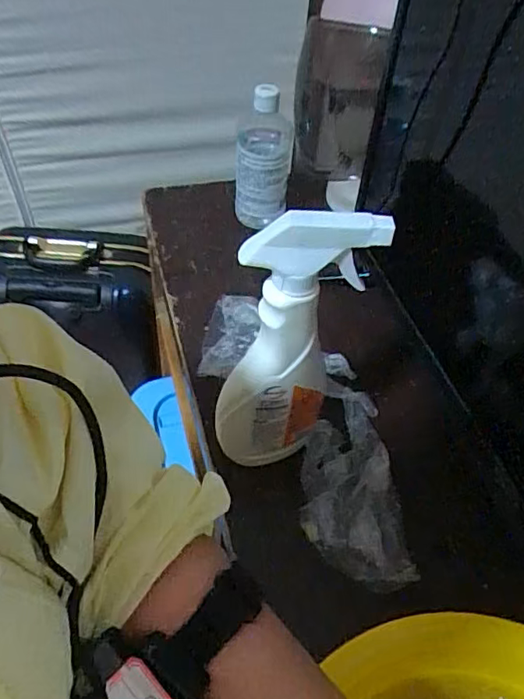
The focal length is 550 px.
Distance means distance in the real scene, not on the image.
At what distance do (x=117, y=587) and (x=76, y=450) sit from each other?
70mm

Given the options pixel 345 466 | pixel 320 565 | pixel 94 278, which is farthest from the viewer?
pixel 94 278

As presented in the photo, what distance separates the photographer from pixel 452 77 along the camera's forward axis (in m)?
0.446

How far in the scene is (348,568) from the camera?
1.474 feet

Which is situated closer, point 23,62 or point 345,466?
point 345,466

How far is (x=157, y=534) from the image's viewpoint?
0.866 feet

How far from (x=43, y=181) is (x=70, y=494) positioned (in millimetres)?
1117

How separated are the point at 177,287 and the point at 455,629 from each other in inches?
18.59

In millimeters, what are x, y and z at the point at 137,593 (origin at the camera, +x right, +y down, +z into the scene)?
(-58, 113, 256)

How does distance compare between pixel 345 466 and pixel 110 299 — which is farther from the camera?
pixel 110 299

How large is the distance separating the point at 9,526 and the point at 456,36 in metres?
0.427

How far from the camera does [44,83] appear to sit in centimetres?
112.6

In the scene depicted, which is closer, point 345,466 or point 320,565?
point 320,565

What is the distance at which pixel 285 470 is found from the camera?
525 millimetres

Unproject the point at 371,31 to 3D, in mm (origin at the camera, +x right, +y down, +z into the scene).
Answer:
(121, -352, 611)

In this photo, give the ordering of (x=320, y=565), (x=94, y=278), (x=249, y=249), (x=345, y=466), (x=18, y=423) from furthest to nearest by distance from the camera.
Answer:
(x=94, y=278), (x=345, y=466), (x=320, y=565), (x=249, y=249), (x=18, y=423)

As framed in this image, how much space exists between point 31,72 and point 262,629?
116.8cm

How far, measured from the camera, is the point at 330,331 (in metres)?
0.666

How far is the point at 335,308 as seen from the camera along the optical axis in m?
0.666

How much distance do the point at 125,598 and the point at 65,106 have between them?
1153 millimetres

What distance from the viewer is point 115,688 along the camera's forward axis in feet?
0.760

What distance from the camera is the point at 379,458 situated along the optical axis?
51.5 cm

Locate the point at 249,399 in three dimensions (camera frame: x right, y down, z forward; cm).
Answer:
(-1.0, 4.0, 44.3)
